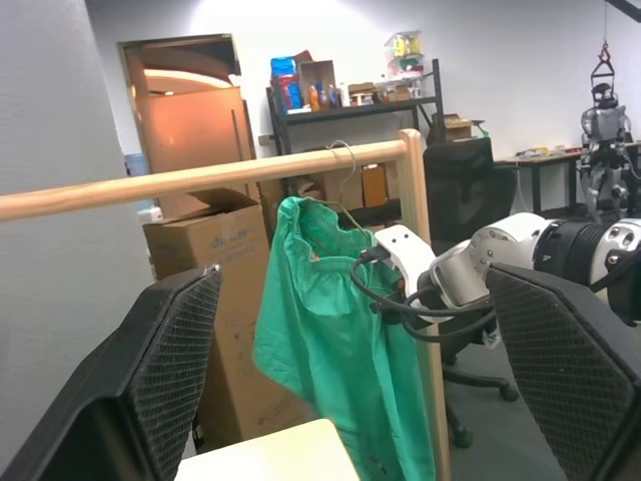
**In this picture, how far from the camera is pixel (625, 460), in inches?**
about 2.5 inches

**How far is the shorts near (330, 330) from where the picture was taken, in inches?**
about 21.5 inches

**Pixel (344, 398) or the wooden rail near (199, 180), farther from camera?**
pixel (344, 398)

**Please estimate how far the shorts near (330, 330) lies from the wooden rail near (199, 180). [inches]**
about 10.3 inches

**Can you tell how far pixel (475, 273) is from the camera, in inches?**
about 13.2 inches

